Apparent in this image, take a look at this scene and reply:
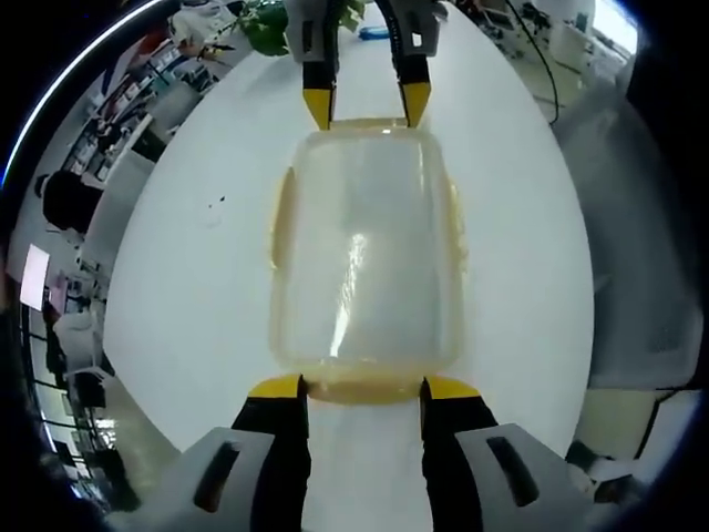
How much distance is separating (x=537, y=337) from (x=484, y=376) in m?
0.07

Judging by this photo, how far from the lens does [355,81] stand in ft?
1.30

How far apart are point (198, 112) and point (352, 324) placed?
1025 mm

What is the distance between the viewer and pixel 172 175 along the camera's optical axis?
0.48 metres

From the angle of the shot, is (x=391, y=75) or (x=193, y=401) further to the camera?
(x=391, y=75)

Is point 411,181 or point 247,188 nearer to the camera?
point 411,181

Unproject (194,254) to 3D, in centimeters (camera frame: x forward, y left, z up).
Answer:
(34.1, 29.7, 2.0)

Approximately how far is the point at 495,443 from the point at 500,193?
0.947ft

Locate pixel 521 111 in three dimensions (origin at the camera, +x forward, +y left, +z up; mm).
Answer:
(288, -297, 286)

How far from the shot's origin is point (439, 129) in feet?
1.00

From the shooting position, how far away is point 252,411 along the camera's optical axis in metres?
0.07

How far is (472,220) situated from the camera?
252mm

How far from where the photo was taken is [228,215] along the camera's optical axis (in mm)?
344

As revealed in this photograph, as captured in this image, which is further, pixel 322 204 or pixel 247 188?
pixel 247 188

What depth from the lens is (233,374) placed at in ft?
0.85

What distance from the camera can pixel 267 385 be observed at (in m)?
0.09

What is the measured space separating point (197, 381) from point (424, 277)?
36.1 centimetres

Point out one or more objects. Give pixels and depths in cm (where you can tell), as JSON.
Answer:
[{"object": "side latch", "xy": [281, 218]}, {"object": "clear plastic food container", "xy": [365, 251]}, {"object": "yellow latch", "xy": [362, 389], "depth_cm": 10.7}]
